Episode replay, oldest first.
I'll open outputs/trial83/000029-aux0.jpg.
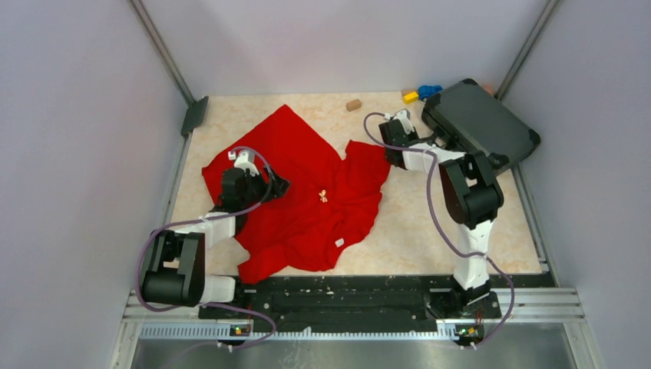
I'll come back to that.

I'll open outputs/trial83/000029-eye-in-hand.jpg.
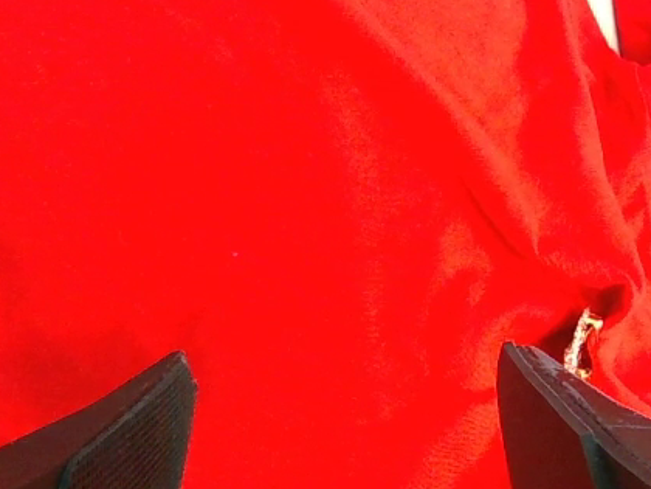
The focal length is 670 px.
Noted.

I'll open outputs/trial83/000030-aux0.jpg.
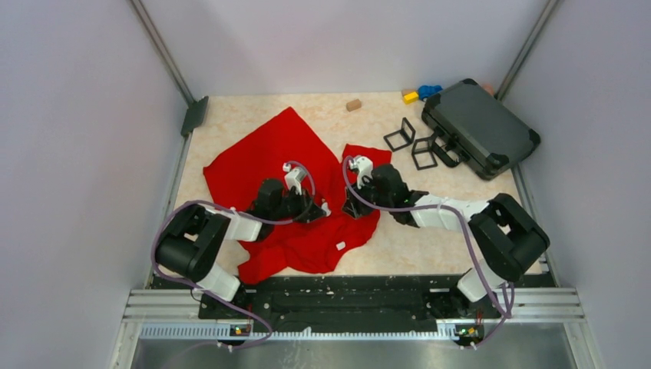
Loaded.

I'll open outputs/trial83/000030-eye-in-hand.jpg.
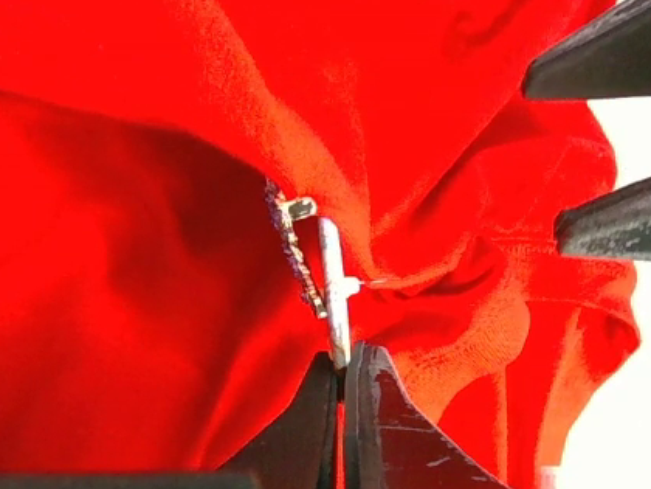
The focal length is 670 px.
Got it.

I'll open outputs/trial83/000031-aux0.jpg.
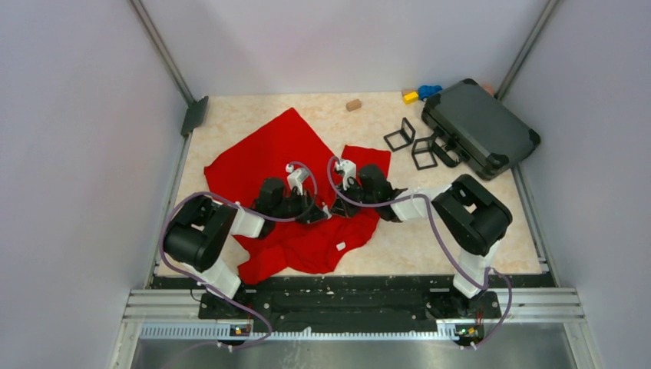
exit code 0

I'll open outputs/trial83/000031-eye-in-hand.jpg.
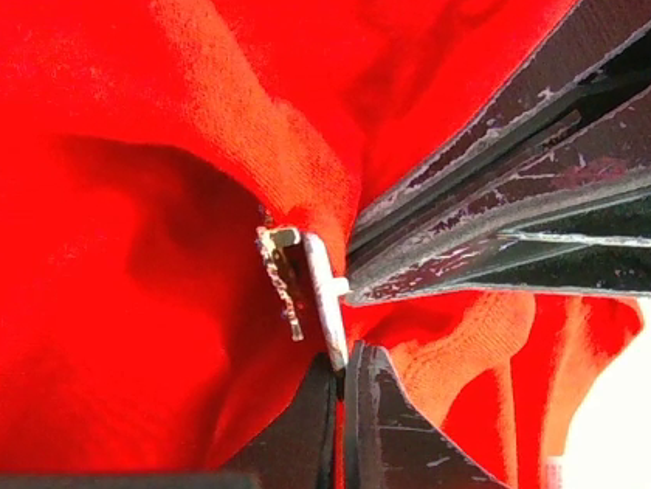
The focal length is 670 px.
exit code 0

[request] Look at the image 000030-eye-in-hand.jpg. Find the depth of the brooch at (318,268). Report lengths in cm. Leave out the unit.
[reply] 13.7
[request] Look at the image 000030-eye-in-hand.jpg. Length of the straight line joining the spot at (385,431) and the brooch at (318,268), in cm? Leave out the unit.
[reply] 4.8
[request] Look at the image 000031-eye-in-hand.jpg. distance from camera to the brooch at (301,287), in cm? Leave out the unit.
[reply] 13.1
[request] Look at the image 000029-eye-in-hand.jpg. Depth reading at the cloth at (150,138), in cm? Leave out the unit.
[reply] 19.2
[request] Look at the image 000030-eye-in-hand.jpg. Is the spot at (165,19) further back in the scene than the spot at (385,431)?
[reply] Yes
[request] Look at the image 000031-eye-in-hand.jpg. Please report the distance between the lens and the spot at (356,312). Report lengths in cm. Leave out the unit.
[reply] 15.7
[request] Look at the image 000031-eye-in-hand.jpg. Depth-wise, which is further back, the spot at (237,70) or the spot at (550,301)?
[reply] spot at (550,301)
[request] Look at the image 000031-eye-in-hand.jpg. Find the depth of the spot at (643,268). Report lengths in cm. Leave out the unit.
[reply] 14.9
